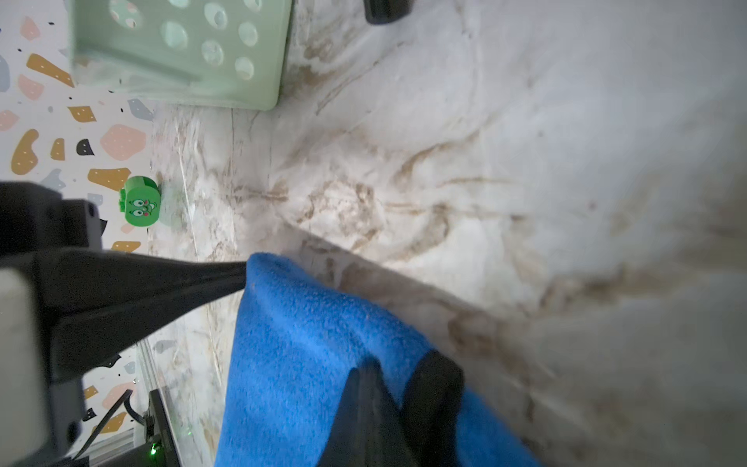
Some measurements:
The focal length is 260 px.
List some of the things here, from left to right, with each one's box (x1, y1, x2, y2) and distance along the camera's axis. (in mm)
- light green plastic basket: [70, 0, 292, 110]; 124 mm
- green toy head: [119, 176, 161, 227]; 370 mm

